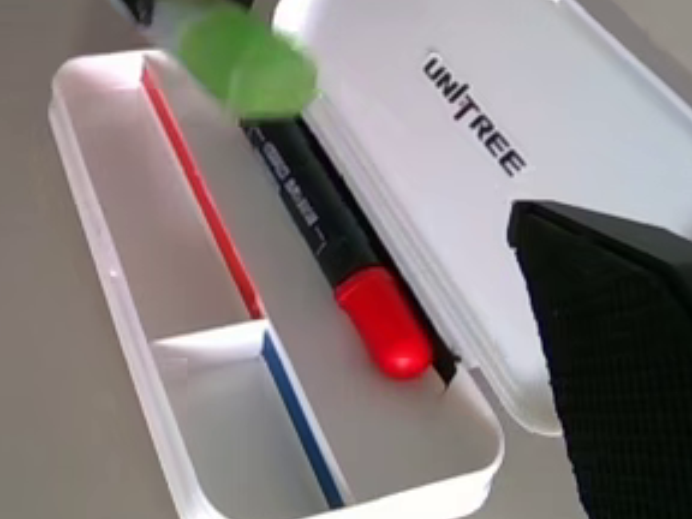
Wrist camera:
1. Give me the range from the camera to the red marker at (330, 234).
30.7 cm
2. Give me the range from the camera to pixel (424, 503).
25.4 cm
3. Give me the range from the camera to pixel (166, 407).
24.8 cm
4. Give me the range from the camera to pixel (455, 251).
29.8 cm
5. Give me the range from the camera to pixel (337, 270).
30.1 cm
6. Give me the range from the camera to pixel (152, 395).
25.7 cm
